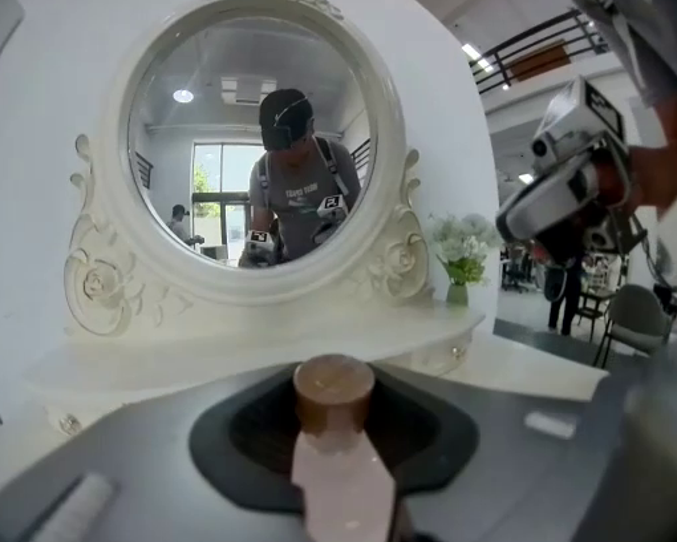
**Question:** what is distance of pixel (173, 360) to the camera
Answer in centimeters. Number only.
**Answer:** 20.2

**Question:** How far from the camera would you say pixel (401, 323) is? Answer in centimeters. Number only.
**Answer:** 33.4

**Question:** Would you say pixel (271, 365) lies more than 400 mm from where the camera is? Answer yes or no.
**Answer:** no

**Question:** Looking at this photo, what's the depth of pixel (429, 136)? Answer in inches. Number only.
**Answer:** 17.5

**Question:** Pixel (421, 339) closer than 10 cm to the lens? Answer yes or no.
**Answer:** no

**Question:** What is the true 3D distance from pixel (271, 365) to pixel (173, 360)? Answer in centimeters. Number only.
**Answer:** 13.6

